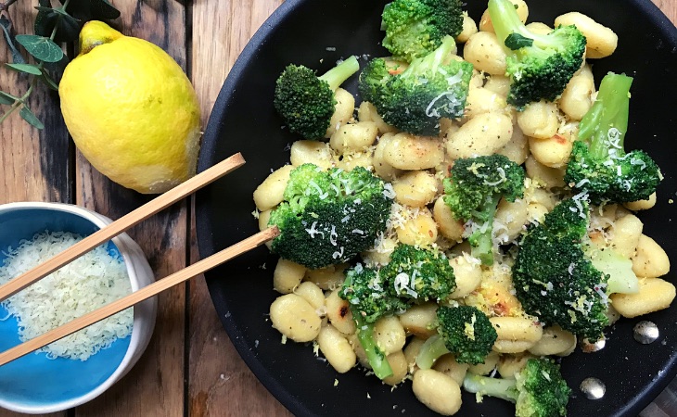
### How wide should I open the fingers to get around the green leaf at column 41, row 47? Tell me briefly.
Around 1.2 cm, I'd say.

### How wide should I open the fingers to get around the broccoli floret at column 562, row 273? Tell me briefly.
Around 6.2 cm, I'd say.

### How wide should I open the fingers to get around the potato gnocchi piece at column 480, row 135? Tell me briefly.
Around 1.9 cm, I'd say.

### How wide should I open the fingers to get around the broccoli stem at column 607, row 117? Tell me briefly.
Around 2.0 cm, I'd say.

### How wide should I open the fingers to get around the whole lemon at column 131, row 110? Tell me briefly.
Around 6.4 cm, I'd say.

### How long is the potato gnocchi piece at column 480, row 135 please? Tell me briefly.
3.4 cm, roughly.

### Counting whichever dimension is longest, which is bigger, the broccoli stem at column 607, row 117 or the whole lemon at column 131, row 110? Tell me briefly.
The whole lemon comes out bigger.

